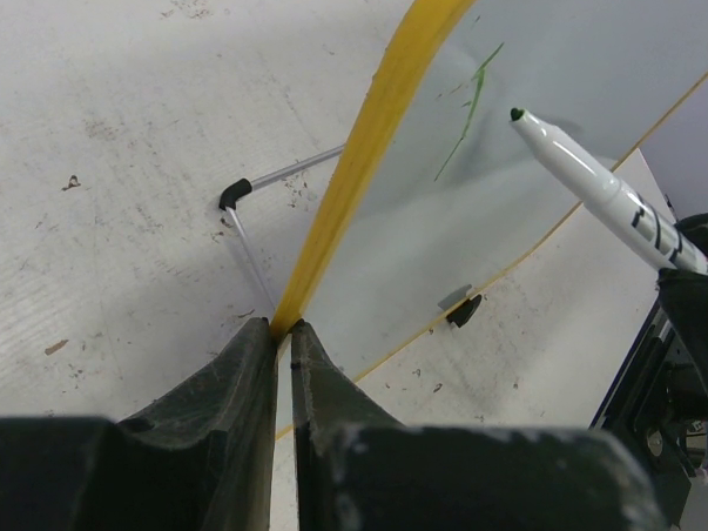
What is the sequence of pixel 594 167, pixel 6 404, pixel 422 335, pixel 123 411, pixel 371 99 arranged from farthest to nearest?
1. pixel 422 335
2. pixel 123 411
3. pixel 6 404
4. pixel 594 167
5. pixel 371 99

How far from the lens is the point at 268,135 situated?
14.29 inches

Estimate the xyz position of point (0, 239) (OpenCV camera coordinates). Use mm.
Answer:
(-184, -14, 246)

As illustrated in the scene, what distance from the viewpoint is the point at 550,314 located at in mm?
520

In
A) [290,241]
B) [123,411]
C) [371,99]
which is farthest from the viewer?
[290,241]

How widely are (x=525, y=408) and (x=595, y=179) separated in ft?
1.27

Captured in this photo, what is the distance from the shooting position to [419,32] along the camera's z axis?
8.2 centimetres

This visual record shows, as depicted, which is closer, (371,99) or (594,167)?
(371,99)

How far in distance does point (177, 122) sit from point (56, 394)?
0.594 ft

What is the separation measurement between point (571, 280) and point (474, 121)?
0.46 m

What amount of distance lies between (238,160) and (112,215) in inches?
3.79

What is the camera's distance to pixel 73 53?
290 mm

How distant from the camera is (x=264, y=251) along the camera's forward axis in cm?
34.0

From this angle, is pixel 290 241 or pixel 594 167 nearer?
pixel 594 167

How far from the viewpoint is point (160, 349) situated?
284mm

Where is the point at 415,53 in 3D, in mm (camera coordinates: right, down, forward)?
(9, -34, 82)

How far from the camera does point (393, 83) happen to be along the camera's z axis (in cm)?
8.6

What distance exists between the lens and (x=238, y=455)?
0.255 ft

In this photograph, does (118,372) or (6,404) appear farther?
(118,372)

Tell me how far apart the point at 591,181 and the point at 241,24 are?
0.32 meters

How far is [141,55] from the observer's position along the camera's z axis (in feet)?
1.04

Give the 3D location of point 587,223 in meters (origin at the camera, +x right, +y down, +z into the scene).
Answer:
(0.260, -0.046, 0.599)

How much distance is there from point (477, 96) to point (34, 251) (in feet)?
0.79
